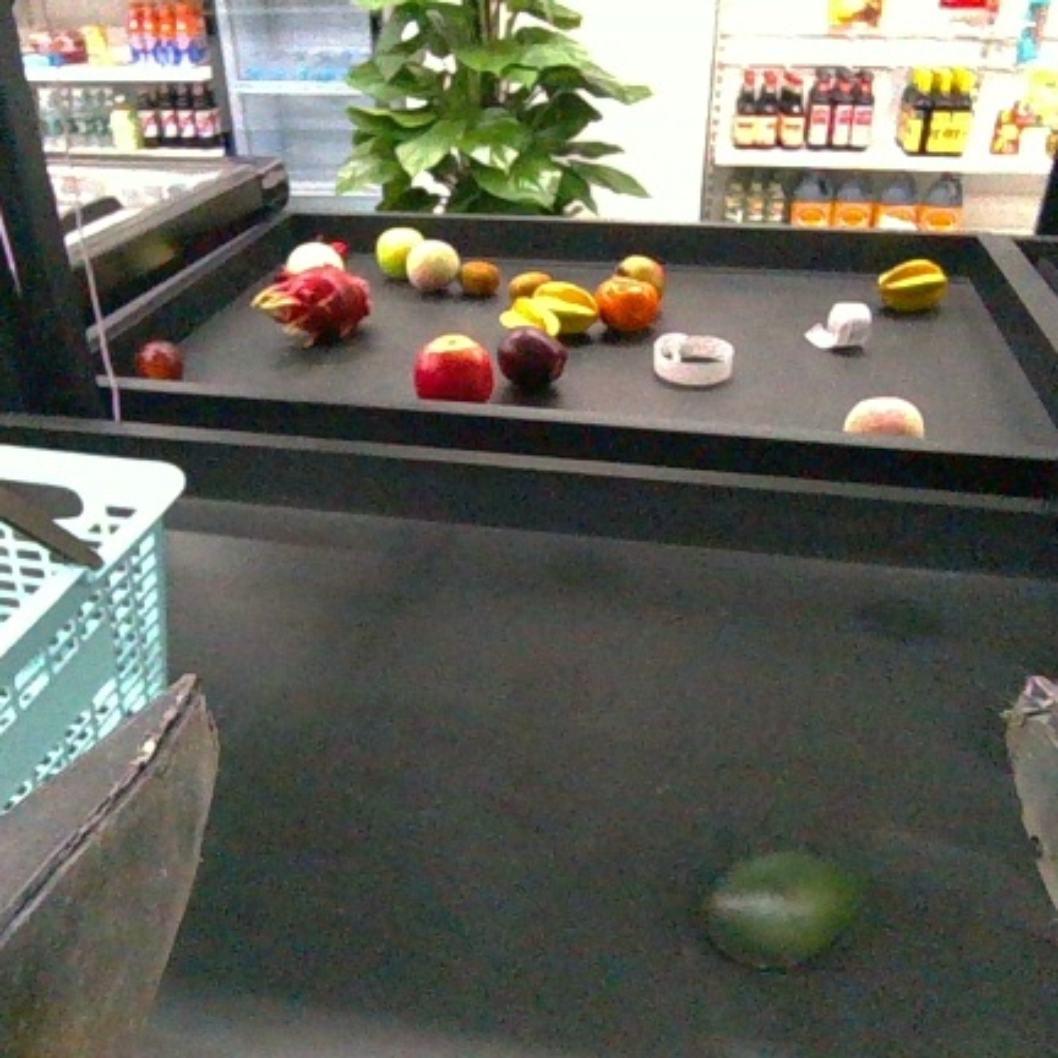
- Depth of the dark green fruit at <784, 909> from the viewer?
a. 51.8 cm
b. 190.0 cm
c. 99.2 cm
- a
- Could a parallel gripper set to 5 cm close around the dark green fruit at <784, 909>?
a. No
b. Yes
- a
